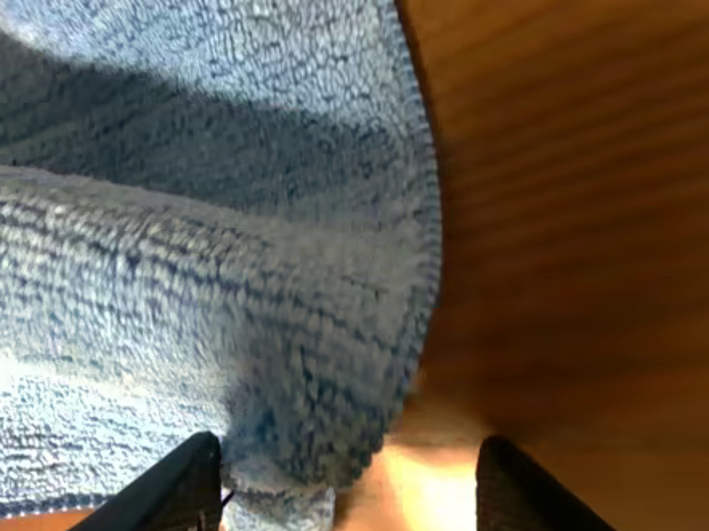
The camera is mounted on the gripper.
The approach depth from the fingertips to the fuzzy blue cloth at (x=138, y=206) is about 1.0 inches.
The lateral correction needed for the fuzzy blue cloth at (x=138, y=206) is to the left.
